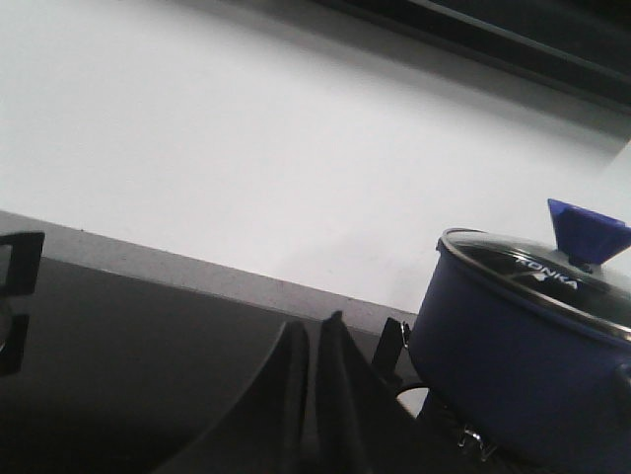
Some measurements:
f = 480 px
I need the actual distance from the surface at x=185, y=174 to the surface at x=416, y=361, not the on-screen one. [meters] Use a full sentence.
Measured in 3D, the distance from the surface at x=185, y=174 to the surface at x=416, y=361 is 0.330 metres.

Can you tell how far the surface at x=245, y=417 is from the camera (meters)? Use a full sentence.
Along the camera's viewing axis, the surface at x=245, y=417 is 0.072 metres out.

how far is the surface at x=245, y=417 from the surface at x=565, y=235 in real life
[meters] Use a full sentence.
From the surface at x=565, y=235 to the surface at x=245, y=417 it is 0.290 metres.

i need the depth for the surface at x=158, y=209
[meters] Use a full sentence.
The camera's distance to the surface at x=158, y=209 comes out to 0.547 metres.

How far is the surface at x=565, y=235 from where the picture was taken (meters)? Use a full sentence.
In this image, the depth of the surface at x=565, y=235 is roughly 0.308 metres.

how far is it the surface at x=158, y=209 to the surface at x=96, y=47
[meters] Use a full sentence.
The estimated distance from the surface at x=96, y=47 to the surface at x=158, y=209 is 0.176 metres.

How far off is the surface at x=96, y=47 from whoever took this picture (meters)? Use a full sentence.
Along the camera's viewing axis, the surface at x=96, y=47 is 0.492 metres out.

